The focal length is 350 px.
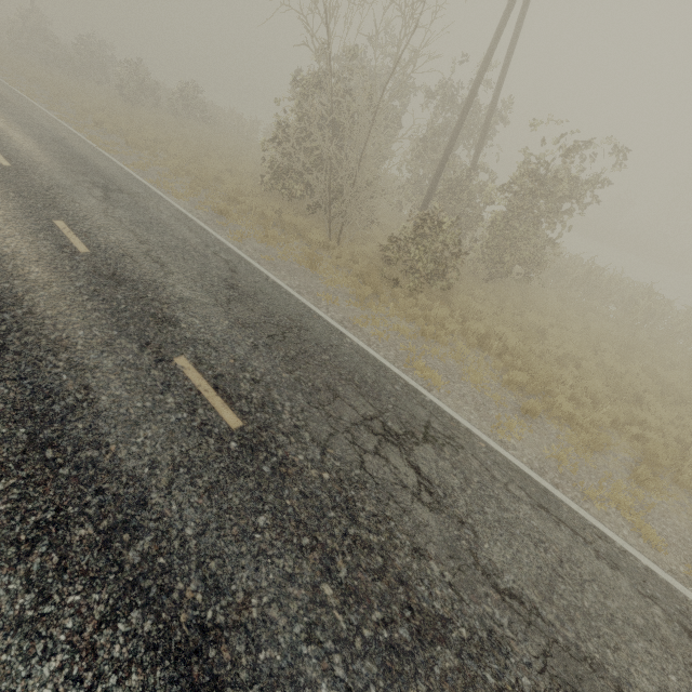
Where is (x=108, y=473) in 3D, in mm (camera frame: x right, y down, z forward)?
(-2757, 1476, 4020)

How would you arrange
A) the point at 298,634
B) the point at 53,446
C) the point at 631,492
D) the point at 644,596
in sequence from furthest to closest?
the point at 631,492 → the point at 644,596 → the point at 53,446 → the point at 298,634

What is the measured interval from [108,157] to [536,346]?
682 inches

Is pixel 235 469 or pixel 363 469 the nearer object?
pixel 235 469

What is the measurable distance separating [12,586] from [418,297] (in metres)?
9.94

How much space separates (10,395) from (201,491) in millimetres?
2863

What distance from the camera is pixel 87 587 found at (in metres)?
3.18

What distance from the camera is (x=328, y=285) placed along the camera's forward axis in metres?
10.2

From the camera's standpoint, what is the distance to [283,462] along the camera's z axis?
4738 mm

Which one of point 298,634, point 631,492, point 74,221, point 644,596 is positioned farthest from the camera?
point 74,221

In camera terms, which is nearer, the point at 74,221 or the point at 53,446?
the point at 53,446

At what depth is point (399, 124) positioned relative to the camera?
16234 millimetres

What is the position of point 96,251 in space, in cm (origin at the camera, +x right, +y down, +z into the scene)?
(-556, -211, 772)

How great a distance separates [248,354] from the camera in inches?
250

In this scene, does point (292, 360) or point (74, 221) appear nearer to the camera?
point (292, 360)

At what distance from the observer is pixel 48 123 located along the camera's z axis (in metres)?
15.0

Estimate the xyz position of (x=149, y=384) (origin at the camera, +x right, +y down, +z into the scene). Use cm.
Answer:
(-294, 58, 518)

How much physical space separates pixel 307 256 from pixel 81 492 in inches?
357

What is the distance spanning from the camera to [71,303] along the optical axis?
615 cm

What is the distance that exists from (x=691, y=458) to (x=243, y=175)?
770 inches

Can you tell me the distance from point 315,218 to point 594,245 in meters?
34.9

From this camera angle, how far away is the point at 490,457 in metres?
6.05

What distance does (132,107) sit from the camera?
22797 mm
